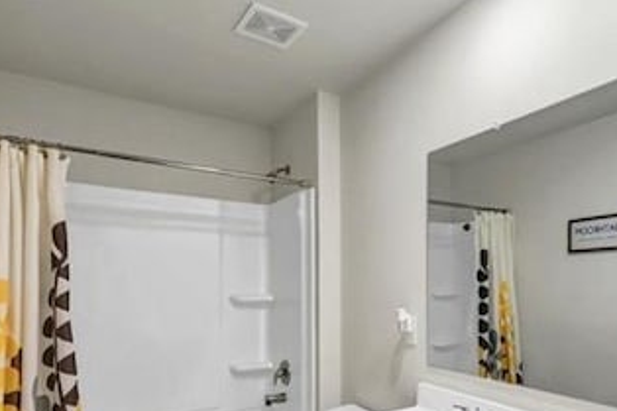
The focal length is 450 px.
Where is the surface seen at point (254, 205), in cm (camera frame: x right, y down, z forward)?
(-31, 4, 327)

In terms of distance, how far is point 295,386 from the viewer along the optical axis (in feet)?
8.57

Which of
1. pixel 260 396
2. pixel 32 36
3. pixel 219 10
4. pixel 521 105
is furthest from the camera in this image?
pixel 260 396

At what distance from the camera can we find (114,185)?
3135 millimetres

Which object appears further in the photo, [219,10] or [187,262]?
[187,262]

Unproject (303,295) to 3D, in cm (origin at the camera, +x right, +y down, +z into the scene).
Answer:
(0, 53, 260)

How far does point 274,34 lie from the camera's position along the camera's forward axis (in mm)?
2248

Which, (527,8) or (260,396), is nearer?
(527,8)

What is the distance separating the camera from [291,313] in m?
2.76

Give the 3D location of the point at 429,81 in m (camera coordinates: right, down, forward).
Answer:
(0.55, -0.52, 2.03)

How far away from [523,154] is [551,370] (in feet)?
2.45

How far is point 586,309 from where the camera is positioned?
3.95 feet

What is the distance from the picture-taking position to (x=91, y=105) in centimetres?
311

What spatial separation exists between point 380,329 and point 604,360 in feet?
3.85

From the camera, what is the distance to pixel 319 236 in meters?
2.60

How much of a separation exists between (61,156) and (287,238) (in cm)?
112

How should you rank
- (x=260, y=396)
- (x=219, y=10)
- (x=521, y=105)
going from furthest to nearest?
(x=260, y=396), (x=219, y=10), (x=521, y=105)

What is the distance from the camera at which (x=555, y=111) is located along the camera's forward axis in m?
1.38

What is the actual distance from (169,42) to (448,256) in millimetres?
1610

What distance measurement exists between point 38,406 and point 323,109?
77.0 inches

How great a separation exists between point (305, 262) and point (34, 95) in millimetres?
1668

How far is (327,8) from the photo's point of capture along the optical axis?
2029 millimetres

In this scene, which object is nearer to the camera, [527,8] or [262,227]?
[527,8]
